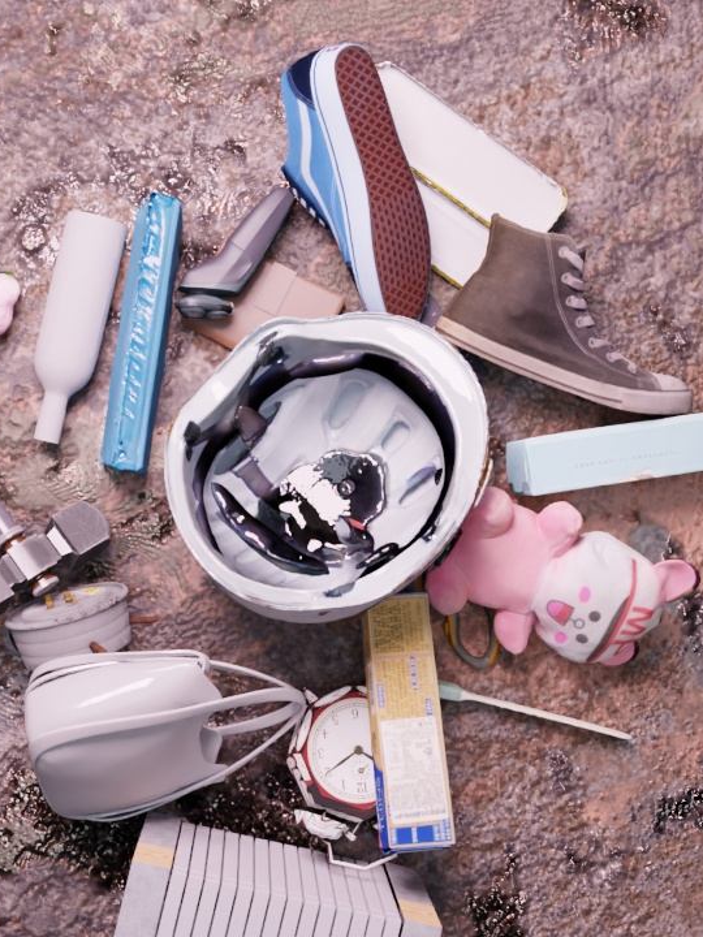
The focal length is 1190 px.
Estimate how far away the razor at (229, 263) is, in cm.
103.1
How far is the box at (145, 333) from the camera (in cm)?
101.1
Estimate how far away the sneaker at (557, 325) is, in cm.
102.5
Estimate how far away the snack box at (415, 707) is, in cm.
98.9
